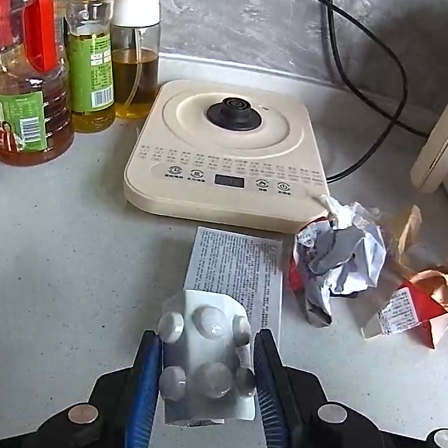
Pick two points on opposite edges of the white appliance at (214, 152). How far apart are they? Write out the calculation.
Real span ≈ 16.8 cm
Edges: (137, 141), (322, 169)
Span in pixels = √((322 − 137)² + (169 − 141)²) = 187 px
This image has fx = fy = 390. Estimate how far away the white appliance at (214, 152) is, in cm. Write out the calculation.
Depth = focal length × real span ÷ span in pixels = 390 × 16.8 ÷ 187 = 35.0 cm
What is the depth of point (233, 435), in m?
0.201
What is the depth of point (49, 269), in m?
0.264
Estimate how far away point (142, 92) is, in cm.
40.0
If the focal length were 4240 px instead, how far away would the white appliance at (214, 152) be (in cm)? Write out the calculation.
Depth = focal length × real span ÷ span in pixels = 4240 × 16.8 ÷ 187 = 380.9 cm
